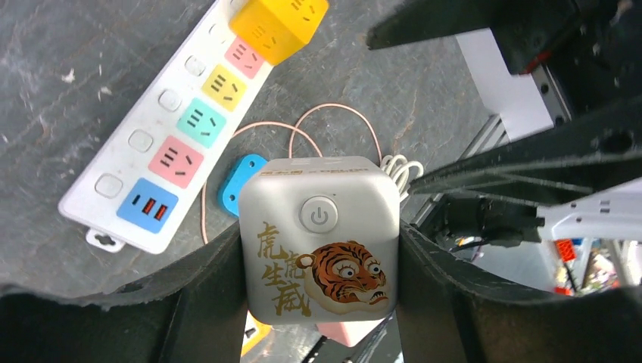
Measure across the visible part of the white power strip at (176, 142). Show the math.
Real span ≈ 22.1 cm
Endpoints: (96, 245), (250, 48)
Apparent span = √((250 - 96)² + (245 - 48)²) = 250 px
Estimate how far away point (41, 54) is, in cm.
24.8
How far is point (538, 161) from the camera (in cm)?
12.4
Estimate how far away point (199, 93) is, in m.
0.289
